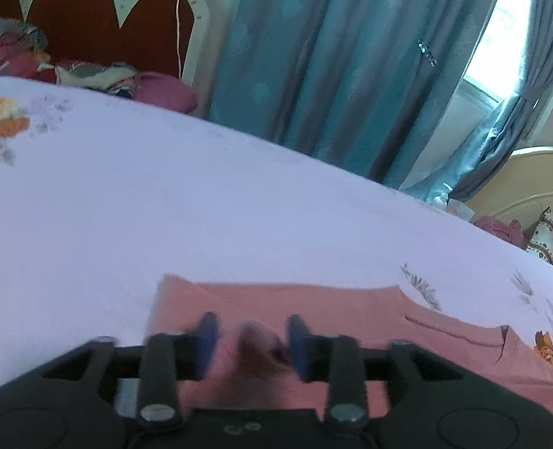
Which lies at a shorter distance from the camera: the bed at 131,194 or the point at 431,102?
bed at 131,194
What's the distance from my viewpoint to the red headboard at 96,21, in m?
1.05
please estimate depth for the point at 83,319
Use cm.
17
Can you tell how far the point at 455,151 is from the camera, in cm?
120
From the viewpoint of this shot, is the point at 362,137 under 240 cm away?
Yep
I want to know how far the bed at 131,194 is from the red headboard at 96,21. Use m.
1.35
